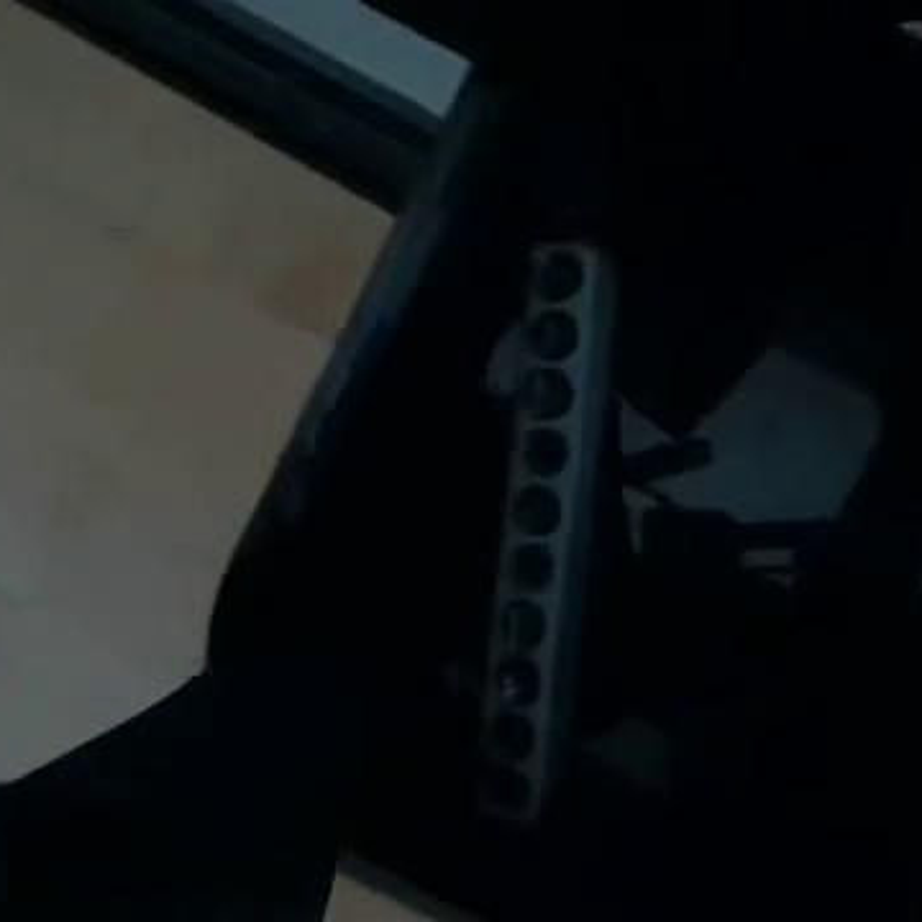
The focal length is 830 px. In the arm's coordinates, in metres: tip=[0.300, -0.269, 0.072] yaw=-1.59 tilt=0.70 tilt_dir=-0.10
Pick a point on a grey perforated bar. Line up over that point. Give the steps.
Grey perforated bar: pixel (539, 513)
Spot straight below the gripper: (544, 605)
Offset right in the image ≈ -0.002 m
Offset up in the image ≈ 0.010 m
Image right, in the arm's axes = (cos(yaw), sin(yaw)) = (cos(-1.59), sin(-1.59)) = (-0.019, -1.000)
Image up, in the arm's axes = (-sin(yaw), cos(yaw)) = (1.000, -0.019)
Move = offset right · image right + offset up · image up = -0.002 · (-0.019, -1.000) + 0.010 · (1.000, -0.019) = (0.010, 0.002) m
Target = tip + move = (0.300, -0.269) + (0.010, 0.002) = (0.310, -0.267) m
Distance to move = √(0.010² + 0.002²) = 0.010 m
Lined up already (within 0.02 m)? 0.010 < 0.02, so yes
